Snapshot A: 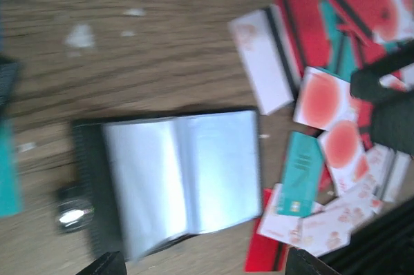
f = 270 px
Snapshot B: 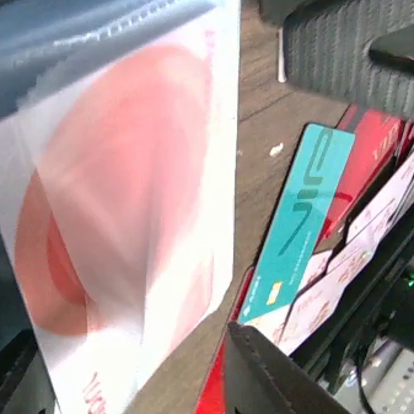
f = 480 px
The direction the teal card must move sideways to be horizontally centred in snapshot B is left.
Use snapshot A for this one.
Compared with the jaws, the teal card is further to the right in the image.
